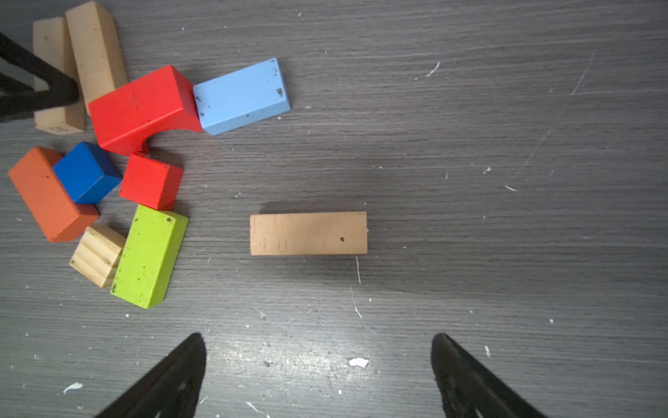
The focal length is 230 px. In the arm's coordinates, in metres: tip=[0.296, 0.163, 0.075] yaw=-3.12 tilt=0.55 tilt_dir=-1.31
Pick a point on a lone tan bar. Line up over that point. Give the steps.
Lone tan bar: at (308, 233)
Where the gripper would land: (334, 296)
Gap right in the picture ≈ -0.014 m
Gap up in the picture ≈ 0.039 m
Picture right, in the arm's axes = (cos(yaw), sin(yaw)) = (cos(-3.12), sin(-3.12)) = (-1.000, -0.022)
Picture up, in the arm's axes = (-sin(yaw), cos(yaw)) = (0.022, -1.000)
Move = gap right × picture right + gap up × picture up = -0.014 × (-1.000, -0.022) + 0.039 × (0.022, -1.000) = (0.015, -0.039) m
New position = tip + move = (0.296, 0.163) + (0.015, -0.039) = (0.311, 0.124) m
Distance to move = √(0.015² + (-0.039)²) = 0.042 m
Lined up already (within 0.02 m)? 0.042 ≥ 0.02, so no
